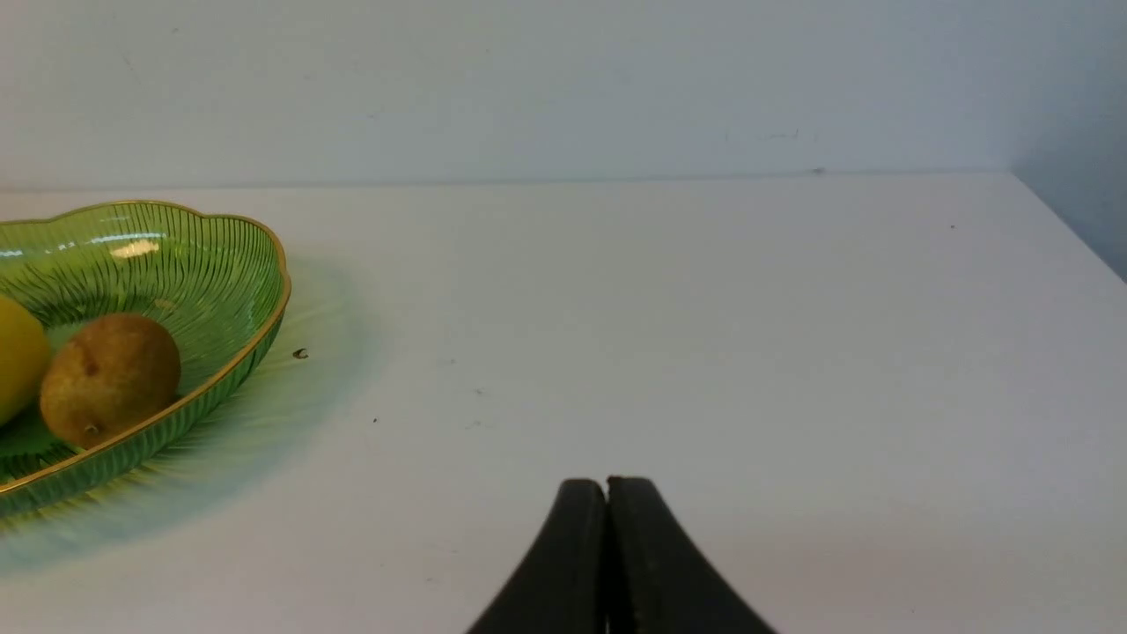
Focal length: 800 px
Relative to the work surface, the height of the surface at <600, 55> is 3.6 inches.
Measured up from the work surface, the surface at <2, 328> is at 1.8 inches.
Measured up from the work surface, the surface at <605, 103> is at 2.3 inches.
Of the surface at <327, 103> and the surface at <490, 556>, the surface at <490, 556> is lower.
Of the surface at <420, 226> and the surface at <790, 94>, the surface at <790, 94> is higher.
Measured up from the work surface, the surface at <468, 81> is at 2.9 inches.
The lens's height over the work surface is 9.8 inches.
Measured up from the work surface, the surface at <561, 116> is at 1.9 inches.
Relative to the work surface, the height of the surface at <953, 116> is 1.7 inches.
